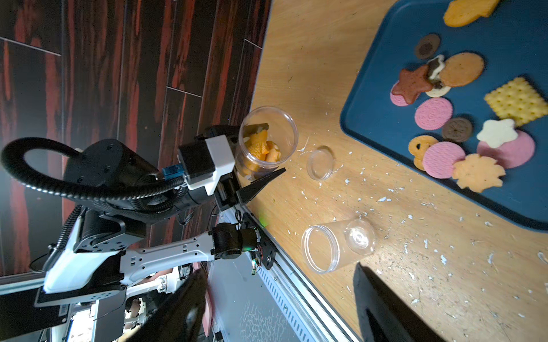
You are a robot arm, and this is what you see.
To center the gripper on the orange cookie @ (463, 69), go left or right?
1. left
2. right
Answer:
2
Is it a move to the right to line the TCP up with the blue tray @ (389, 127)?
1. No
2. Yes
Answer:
2
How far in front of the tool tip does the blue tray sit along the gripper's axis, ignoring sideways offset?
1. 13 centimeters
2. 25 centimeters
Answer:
2
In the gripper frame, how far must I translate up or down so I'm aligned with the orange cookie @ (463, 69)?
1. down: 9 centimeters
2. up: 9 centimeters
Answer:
2
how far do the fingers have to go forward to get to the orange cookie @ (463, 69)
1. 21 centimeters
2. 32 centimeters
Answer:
1
